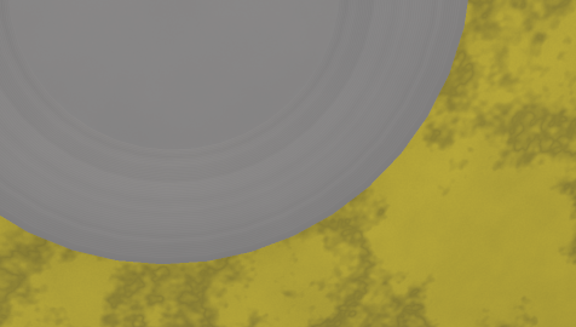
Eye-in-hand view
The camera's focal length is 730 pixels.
Operator: How far is the plate at (166, 24) from pixel (317, 281), in millimeters? Reply in plain English.
Robot: Straight line: 150 mm.
Operator: How far back from the lens is the plate at (166, 24), in millimeters? Reply in plain English.
Robot: Its depth is about 288 mm.
Operator: Please tell me the depth of pixel (263, 198) as seen from the camera. Use millimeters. Reply in plain English.
Robot: Pixel (263, 198) sits about 322 mm away.
